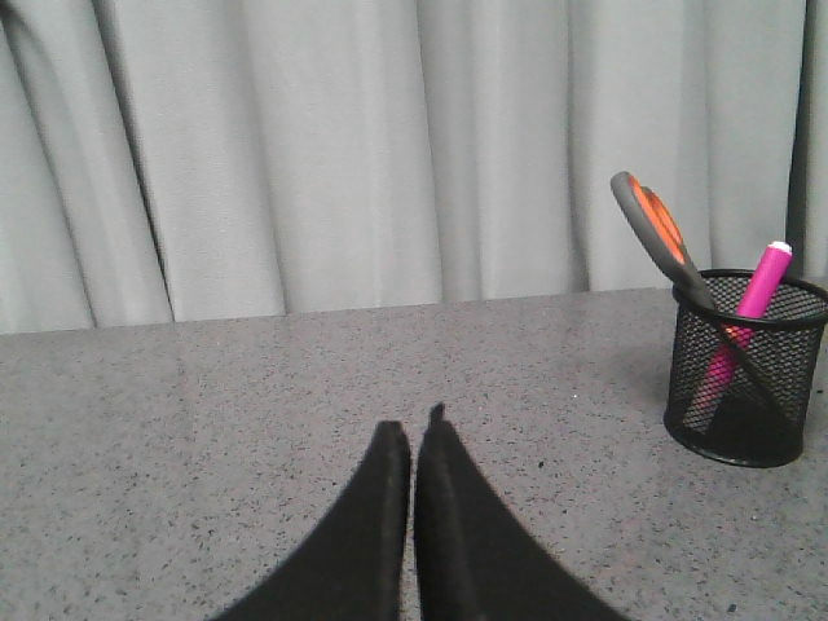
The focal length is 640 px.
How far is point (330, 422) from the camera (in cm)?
44.6
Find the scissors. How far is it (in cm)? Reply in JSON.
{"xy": [653, 225], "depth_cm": 37.6}
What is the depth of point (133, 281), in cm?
59.8
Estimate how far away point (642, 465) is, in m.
0.390
